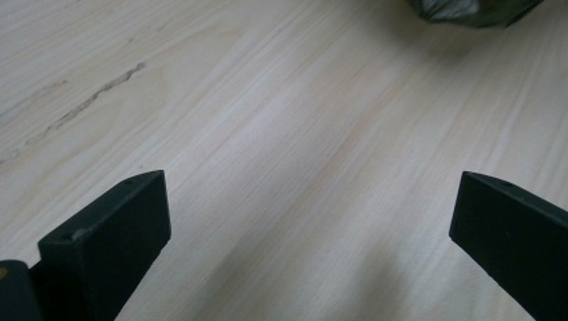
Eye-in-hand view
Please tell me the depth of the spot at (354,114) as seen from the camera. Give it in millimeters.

It's roughly 157 mm from the lens.

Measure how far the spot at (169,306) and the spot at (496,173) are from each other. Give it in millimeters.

Close to 160 mm.

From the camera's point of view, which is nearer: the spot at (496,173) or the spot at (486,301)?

The spot at (486,301), I think.

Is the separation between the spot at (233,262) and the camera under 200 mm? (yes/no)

yes

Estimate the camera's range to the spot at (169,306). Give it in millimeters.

Depth: 114 mm.

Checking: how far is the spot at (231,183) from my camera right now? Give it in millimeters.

139 mm from the camera.

